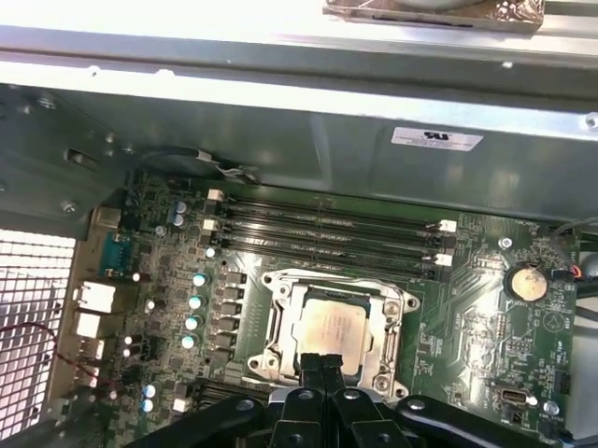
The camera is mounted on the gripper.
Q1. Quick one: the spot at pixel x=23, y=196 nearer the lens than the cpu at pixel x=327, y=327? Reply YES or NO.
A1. YES.

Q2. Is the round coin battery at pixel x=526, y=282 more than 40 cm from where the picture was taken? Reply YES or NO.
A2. NO.

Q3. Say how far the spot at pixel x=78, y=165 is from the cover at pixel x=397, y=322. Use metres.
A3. They're about 0.199 m apart.

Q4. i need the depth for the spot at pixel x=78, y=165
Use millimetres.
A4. About 184 mm from the camera.

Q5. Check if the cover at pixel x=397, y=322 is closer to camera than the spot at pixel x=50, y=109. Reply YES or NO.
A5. NO.

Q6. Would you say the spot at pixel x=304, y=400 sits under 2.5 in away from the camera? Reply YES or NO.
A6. NO.

